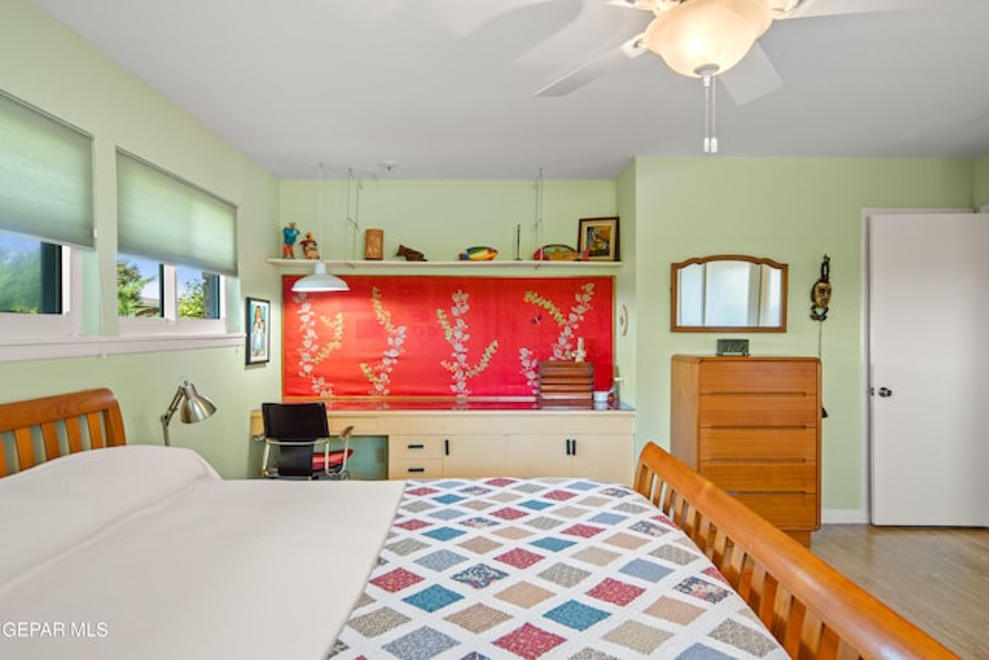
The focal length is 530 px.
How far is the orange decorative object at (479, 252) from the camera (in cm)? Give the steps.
Edges: (460, 253), (498, 253)
True span ≈ 27.0 cm
Span in the image = 498 − 460 = 38 px
Distance from the camera = focal length × true span / span in the image = 530 × 27.0 / 38 = 376.6 cm
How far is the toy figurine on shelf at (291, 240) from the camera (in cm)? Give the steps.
Edges: (291, 222), (290, 259)
True span ≈ 26.3 cm
Span in the image = √((291 − 290)² + (259 − 222)²) = 37 px
Distance from the camera = focal length × true span / span in the image = 530 × 26.3 / 37 = 376.7 cm
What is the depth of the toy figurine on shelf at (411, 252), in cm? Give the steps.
Edges: (397, 249), (426, 260)
True span ≈ 22.2 cm
Span in the image = √((426 − 397)² + (260 − 249)²) = 31 px
Distance from the camera = focal length × true span / span in the image = 530 × 22.2 / 31 = 379.5 cm
